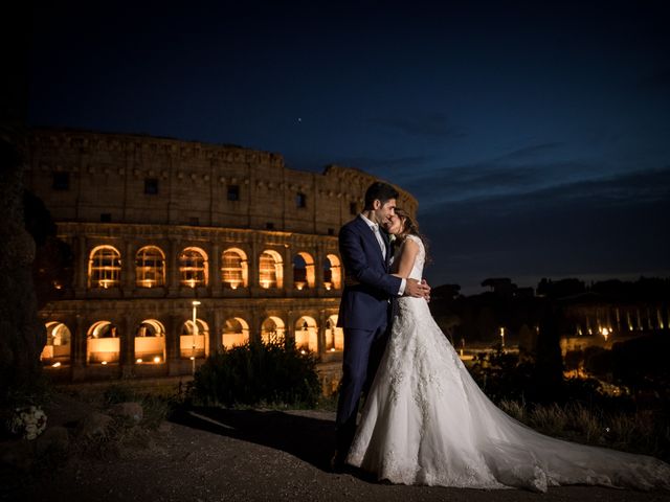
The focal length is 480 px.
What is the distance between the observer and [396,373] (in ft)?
13.7

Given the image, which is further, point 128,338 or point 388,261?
point 128,338

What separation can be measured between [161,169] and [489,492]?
2627cm

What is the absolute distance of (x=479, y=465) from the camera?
12.3 feet

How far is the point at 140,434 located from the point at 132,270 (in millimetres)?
21966

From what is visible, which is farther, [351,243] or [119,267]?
[119,267]

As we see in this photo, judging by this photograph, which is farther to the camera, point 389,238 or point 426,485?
point 389,238

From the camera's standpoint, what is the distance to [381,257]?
184 inches

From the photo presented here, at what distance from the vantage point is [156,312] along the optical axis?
25406 mm

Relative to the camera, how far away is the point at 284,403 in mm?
8703

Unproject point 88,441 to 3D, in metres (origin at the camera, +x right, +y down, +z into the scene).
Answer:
(-2.41, 1.87, 4.70)

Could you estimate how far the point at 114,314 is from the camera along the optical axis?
2462 cm

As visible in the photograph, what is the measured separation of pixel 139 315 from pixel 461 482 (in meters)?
24.2

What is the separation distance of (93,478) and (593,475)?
4113 millimetres

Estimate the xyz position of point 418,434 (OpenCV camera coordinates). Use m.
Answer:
(0.69, 1.52, 3.98)

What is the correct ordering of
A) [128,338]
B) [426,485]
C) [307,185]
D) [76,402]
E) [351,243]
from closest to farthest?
[426,485], [351,243], [76,402], [128,338], [307,185]

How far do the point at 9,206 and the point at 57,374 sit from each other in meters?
19.7

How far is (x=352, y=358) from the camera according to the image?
4367 mm

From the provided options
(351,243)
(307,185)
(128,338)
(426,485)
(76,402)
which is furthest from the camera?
(307,185)

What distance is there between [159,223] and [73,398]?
67.2 ft

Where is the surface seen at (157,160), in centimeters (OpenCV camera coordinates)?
(-985, -503, 2666)

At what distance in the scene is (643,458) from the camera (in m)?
3.92

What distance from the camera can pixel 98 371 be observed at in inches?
938
